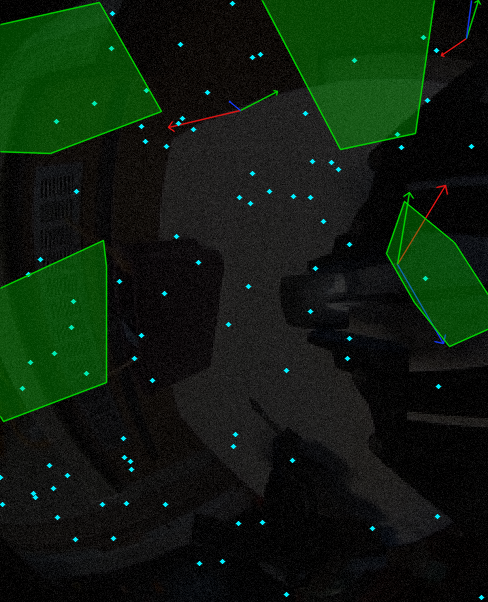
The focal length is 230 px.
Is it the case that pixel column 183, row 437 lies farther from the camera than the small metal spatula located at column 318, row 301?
yes
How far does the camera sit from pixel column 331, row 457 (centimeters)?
19.4cm
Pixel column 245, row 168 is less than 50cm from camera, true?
yes
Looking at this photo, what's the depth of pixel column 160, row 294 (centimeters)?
20.8cm
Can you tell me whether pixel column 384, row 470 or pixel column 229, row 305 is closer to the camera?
pixel column 384, row 470
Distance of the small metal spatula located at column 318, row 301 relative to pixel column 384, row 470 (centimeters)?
18.1cm
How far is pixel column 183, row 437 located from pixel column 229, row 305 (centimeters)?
52.3cm
